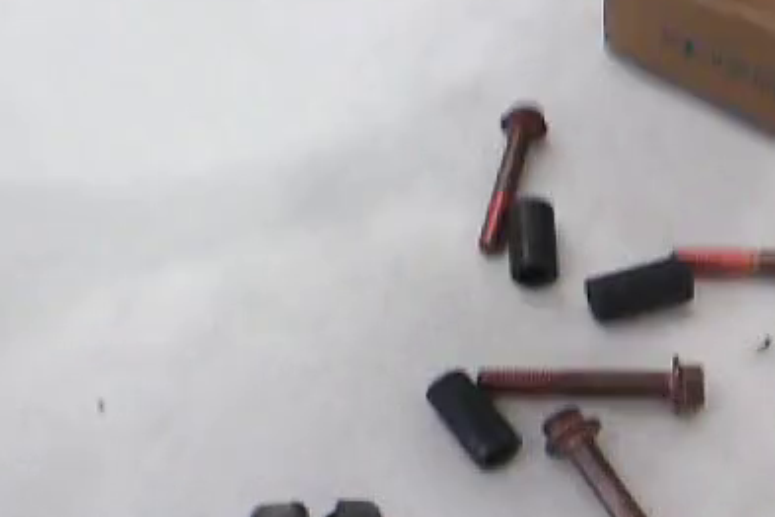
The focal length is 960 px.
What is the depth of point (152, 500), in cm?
34.8
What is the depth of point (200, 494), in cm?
34.5
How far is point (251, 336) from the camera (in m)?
0.382
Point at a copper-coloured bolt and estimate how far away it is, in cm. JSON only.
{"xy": [683, 387], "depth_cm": 31.5}
